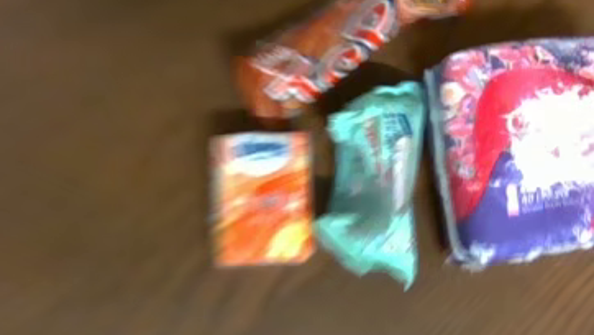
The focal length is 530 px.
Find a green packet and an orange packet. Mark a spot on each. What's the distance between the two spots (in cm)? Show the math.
Green packet: at (365, 230), depth ≈ 29.4 cm
Orange packet: at (263, 161), depth ≈ 29.9 cm
Gap across the image ≈ 6.8 cm
Depth gap = 29.9 − 29.4 = 0.5 cm
Straight-line distance = √(gap across the image² + depth gap²) = √(6.8² + 0.5²) = 6.8 cm
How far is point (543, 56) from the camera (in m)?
0.300
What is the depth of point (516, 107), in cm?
29.4
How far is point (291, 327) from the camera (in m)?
0.330
